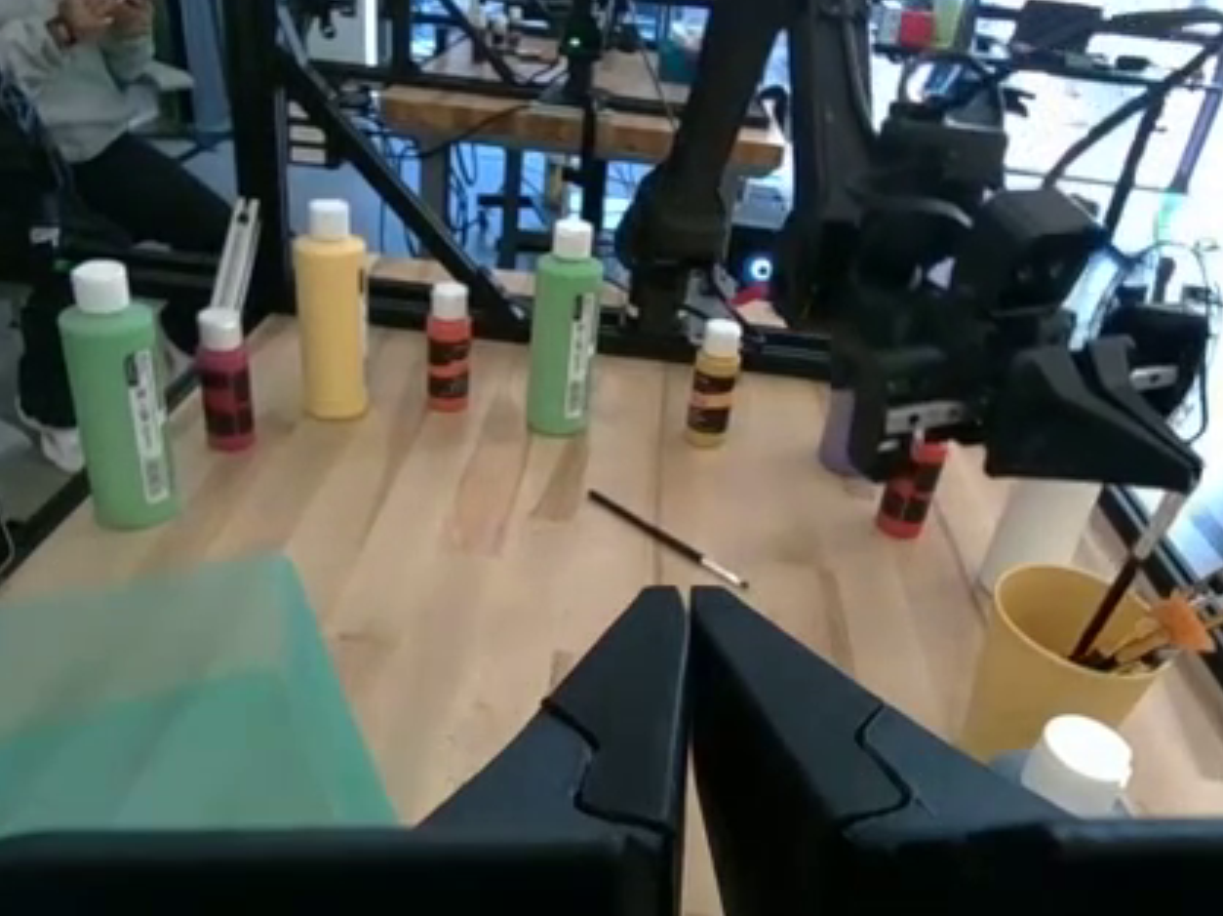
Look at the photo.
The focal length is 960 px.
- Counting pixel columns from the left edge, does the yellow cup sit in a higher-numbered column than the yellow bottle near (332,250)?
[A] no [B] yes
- [B]
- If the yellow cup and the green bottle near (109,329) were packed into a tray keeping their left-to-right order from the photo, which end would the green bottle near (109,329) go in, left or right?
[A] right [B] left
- [B]
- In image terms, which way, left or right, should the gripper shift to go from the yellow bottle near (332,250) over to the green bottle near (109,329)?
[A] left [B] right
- [A]
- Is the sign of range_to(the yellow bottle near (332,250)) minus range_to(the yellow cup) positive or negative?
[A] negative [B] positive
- [B]
